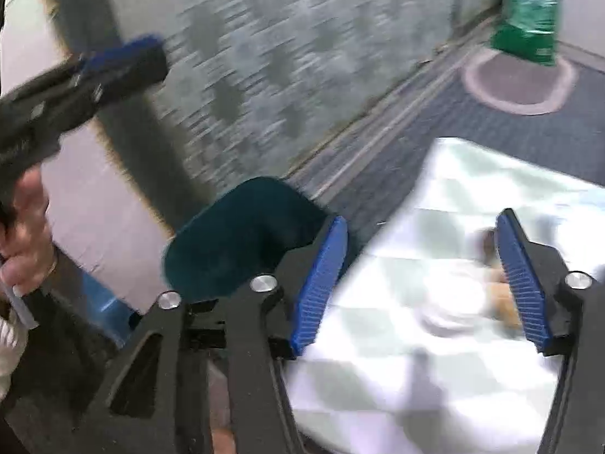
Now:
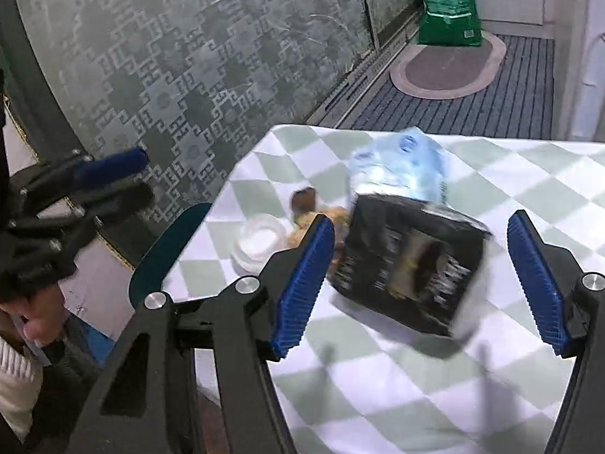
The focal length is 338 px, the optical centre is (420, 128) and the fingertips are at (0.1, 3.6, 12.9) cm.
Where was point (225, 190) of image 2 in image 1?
[407, 218]
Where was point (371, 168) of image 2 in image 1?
[570, 221]
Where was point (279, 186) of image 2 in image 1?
[455, 219]
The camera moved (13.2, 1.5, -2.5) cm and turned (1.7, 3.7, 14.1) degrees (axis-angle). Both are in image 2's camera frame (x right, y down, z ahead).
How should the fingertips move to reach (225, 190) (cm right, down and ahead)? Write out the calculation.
Same point in image 1: (407, 218)
Lens distortion: too large to triangulate
Depth by eye ≈ 21.1 cm
Right of the camera ≈ -14.0 cm
Down from the camera ≈ 4.4 cm
From the fingertips = (right, down, depth) - fingertips = (-14.0, 4.4, 21.1) - (0.1, 3.6, 12.9) = (-14.1, 0.8, 8.2) cm
Between the fingers? no
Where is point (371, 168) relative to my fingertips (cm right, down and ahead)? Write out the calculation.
Same point in image 1: (570, 221)
Lens distortion: too large to triangulate
Depth by eye ≈ 22.2 cm
Right of the camera = (x - centre x) · depth / focal length = (371 - 420) · 22.2 / 338 = -3.2 cm
Down from the camera = (y - centre y) · depth / focal length = (168 - 128) · 22.2 / 338 = 2.6 cm
From the fingertips = (right, down, depth) - fingertips = (-3.2, 2.6, 22.2) - (0.1, 3.6, 12.9) = (-3.3, -1.0, 9.3) cm
Between the fingers? no
